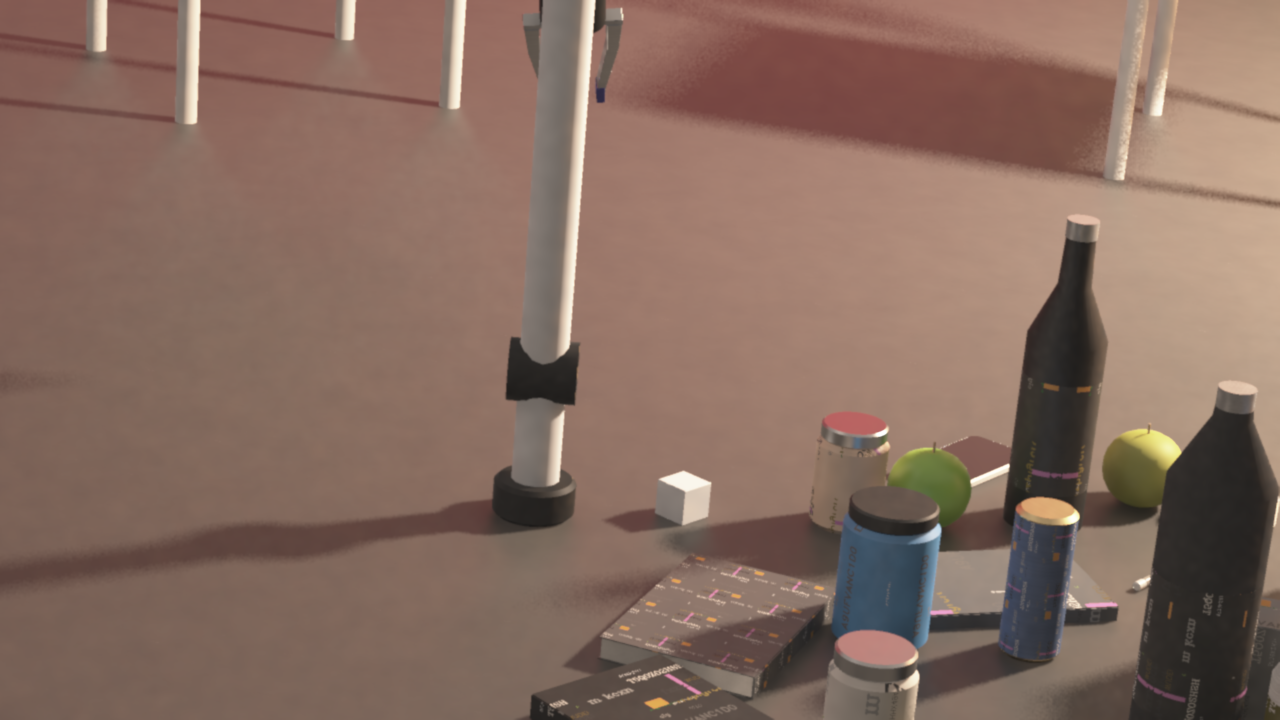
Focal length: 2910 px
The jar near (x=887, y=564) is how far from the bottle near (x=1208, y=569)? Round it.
1 ft
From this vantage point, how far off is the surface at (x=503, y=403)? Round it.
10 ft
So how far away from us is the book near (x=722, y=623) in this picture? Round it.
8 ft
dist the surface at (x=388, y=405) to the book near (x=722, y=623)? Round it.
2 ft
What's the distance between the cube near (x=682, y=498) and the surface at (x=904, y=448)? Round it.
1 ft
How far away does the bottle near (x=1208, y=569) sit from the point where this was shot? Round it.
7 ft
